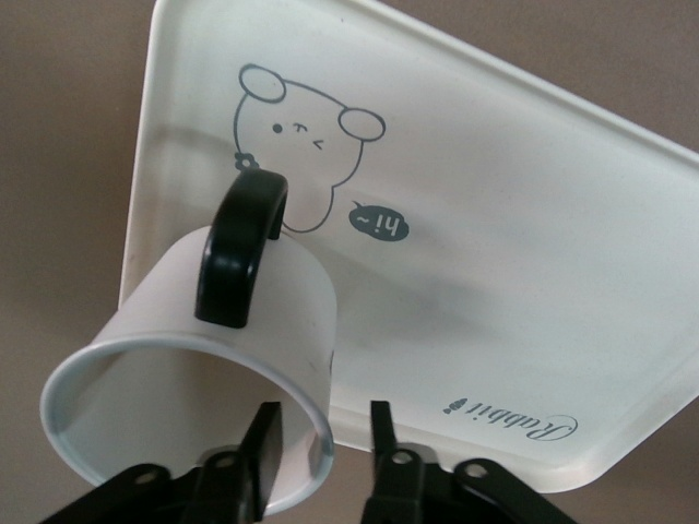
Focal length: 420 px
the spot at pixel x=16, y=231 distance from viewpoint (cm) = 20.0
the spot at pixel x=250, y=18 range from camera (cm) = 15.2
the spot at pixel x=31, y=395 z distance from camera (cm) = 25.8
the spot at pixel x=45, y=258 minus the spot at pixel x=646, y=143 depth (cm) = 3.5
estimated depth of the spot at pixel x=609, y=476 (cm) = 29.2
range to the spot at pixel x=366, y=364 (cm) = 23.9
straight-line distance the spot at pixel x=45, y=258 to the spot at pixel x=16, y=231 (cm) = 1.7
